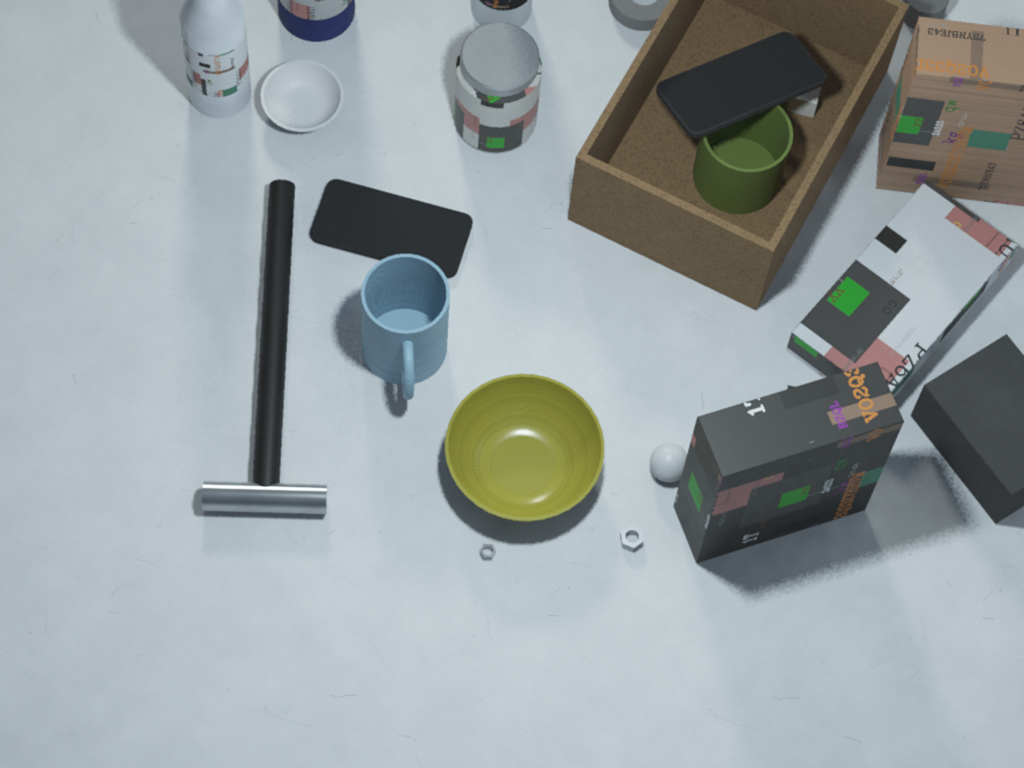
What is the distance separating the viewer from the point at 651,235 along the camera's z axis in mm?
2476

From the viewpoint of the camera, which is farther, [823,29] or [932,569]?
[823,29]

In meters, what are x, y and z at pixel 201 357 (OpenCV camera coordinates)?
(-0.286, -0.024, 2.453)

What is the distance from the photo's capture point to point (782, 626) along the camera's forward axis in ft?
7.77

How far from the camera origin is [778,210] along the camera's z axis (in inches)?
100.08

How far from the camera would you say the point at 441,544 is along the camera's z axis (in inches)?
93.97

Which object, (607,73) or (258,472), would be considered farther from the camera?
(607,73)

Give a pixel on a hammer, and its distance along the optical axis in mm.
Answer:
(271, 384), 2417 mm

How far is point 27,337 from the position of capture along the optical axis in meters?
2.45

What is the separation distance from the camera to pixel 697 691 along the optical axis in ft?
7.68

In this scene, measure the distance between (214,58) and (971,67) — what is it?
69.0 cm

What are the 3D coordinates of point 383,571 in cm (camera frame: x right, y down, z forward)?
(-11.5, 16.7, 237.4)

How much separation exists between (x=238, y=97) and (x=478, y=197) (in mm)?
248

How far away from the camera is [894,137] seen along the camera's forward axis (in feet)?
8.10

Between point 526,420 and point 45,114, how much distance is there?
55.8 centimetres

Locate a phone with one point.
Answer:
(389, 225)

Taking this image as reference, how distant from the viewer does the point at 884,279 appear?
2.47m

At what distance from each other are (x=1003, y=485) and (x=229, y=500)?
687 mm
